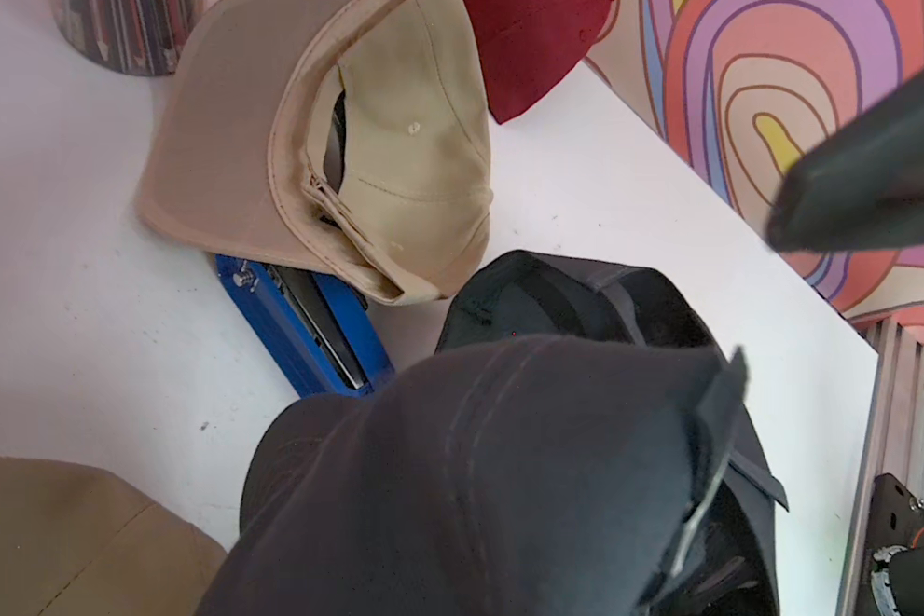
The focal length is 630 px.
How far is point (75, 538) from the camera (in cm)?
25.4
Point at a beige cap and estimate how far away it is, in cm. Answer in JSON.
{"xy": [296, 44], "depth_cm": 38.1}
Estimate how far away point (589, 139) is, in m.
0.588
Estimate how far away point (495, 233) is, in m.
0.480
